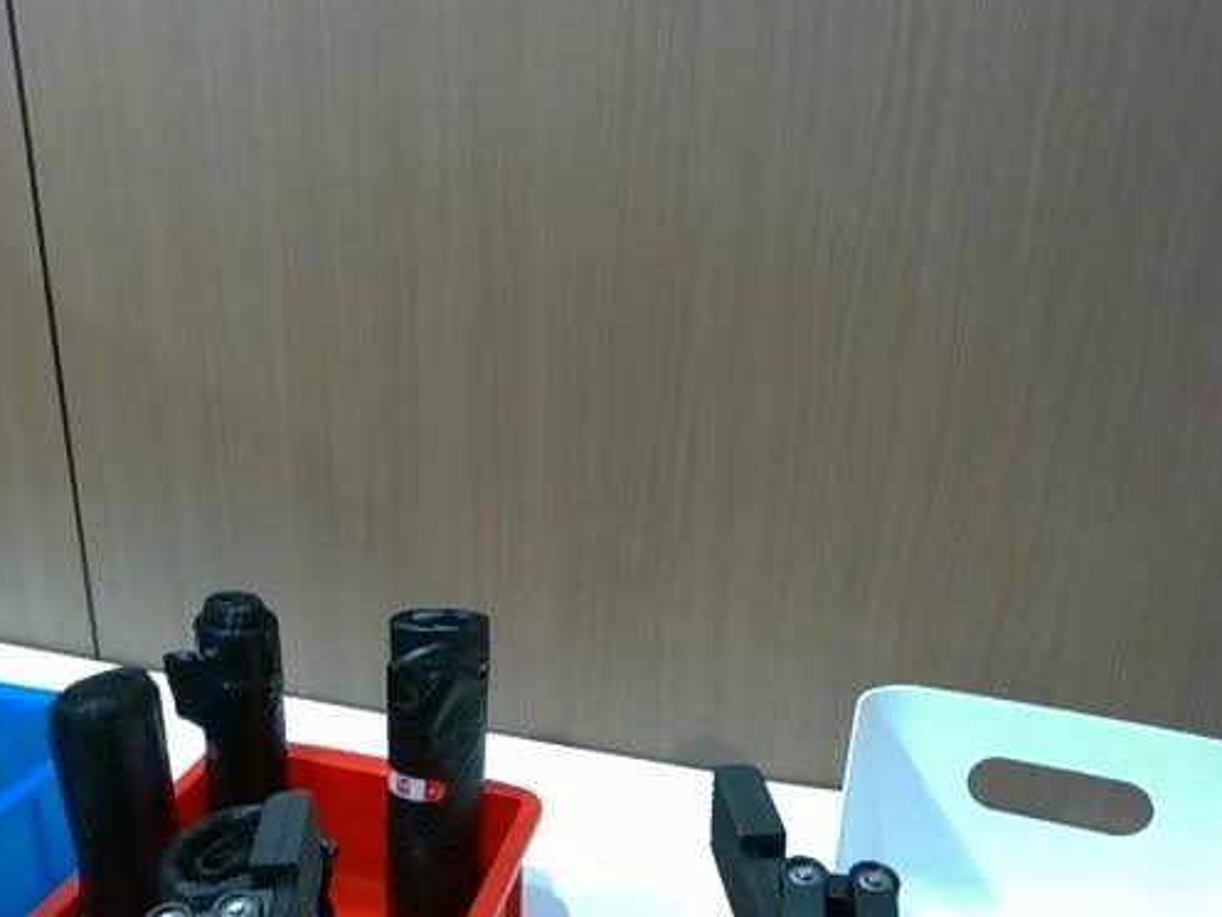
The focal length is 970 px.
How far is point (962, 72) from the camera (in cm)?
45.9
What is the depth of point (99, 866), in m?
0.370
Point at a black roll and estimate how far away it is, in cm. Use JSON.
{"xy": [439, 652], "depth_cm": 41.8}
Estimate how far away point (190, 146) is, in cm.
59.9
